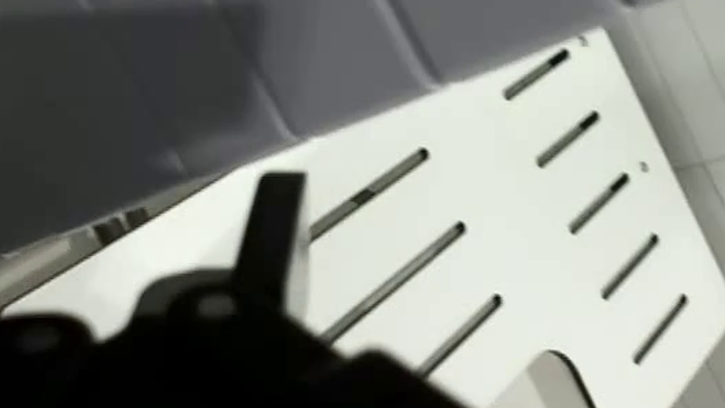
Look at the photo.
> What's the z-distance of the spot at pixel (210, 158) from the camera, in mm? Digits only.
411
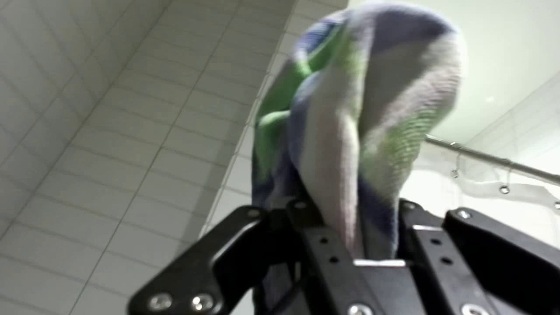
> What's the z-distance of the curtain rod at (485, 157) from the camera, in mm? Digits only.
766
